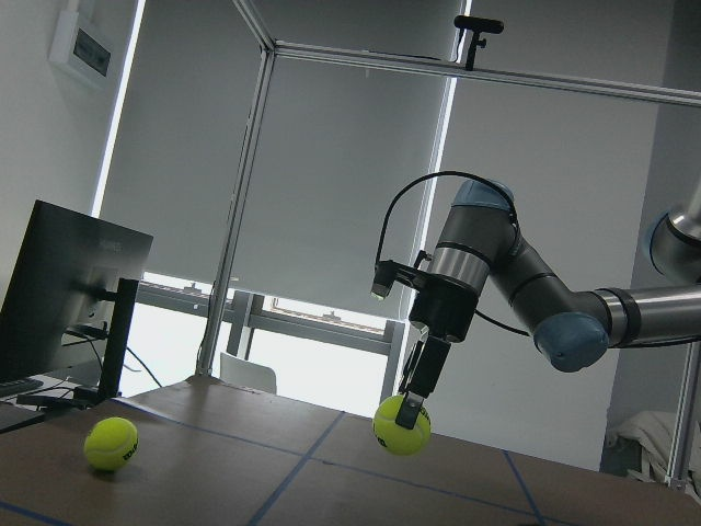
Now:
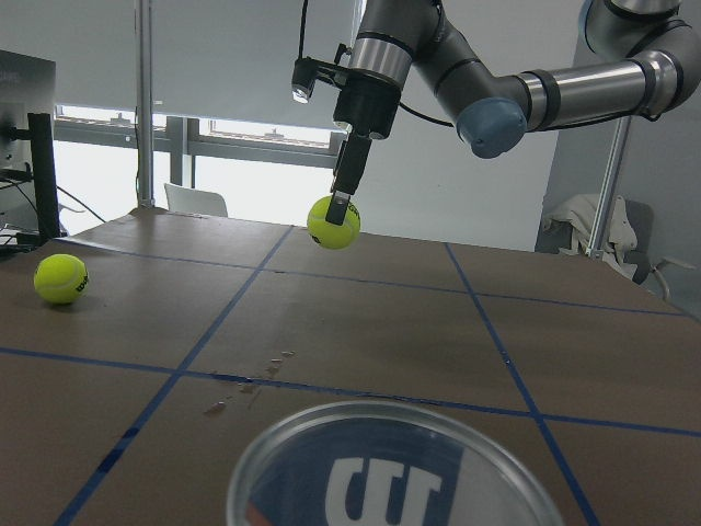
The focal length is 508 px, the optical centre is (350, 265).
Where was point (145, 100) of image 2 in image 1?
[223, 276]
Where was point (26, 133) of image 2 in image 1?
[113, 295]
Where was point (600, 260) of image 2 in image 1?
[683, 492]
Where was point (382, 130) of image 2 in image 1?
[458, 334]
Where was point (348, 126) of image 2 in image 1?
[425, 327]
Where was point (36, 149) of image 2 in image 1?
[118, 311]
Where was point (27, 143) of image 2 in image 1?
[111, 304]
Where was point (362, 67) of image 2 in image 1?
[441, 273]
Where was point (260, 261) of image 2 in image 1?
[308, 448]
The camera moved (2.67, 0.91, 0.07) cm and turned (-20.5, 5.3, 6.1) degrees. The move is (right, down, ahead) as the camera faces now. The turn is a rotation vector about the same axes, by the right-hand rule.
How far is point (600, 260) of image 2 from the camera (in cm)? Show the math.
Match in image 1: (683, 492)
Lens distortion: small
Corrected for the turn = (683, 492) rotated by (20.5, -5.3, -6.1) degrees = (609, 262)
Parallax in x = 609 − 600 = 9 px, too small to triangulate
Estimated depth ≈ 132.2 cm
